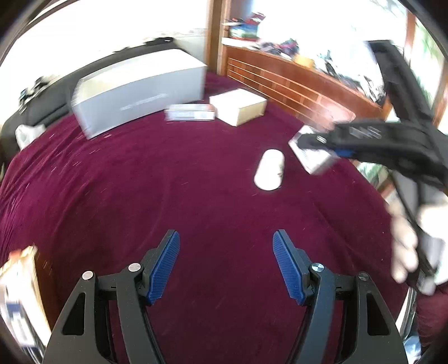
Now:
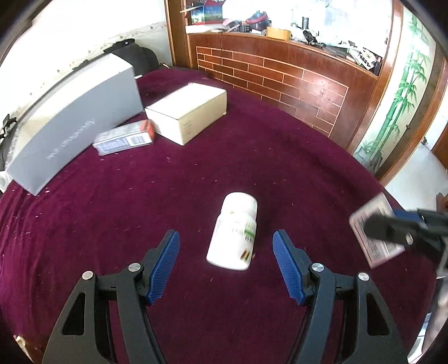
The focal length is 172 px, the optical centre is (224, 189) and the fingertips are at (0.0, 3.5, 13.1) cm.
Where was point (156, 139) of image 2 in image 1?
[215, 119]
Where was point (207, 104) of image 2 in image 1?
[255, 104]
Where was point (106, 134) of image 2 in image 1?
[179, 106]
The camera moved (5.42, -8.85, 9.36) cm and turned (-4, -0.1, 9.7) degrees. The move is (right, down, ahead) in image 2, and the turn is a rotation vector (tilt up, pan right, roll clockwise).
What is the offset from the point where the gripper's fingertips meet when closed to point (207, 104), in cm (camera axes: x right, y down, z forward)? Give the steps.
Match in image 1: (255, 104)
Lens distortion: too large to triangulate
Estimated depth ≈ 21.2 cm
Right of the camera ≈ -2.3 cm
Down from the camera ≈ -11.6 cm
From the fingertips = (right, down, depth) - fingertips = (-2.3, -11.6, 21.2) - (0.0, 3.5, 13.1) = (-2.3, -15.1, 8.1) cm
Between the fingers? no
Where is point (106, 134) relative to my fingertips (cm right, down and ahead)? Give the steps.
Match in image 1: (179, 106)
Lens distortion: too large to triangulate
Estimated depth ≈ 20.2 cm
Right of the camera ≈ -17.5 cm
Down from the camera ≈ -8.2 cm
From the fingertips = (right, down, depth) - fingertips = (-17.5, -8.2, 20.2) - (0.0, 3.5, 13.1) = (-17.5, -11.7, 7.1) cm
Between the fingers? no
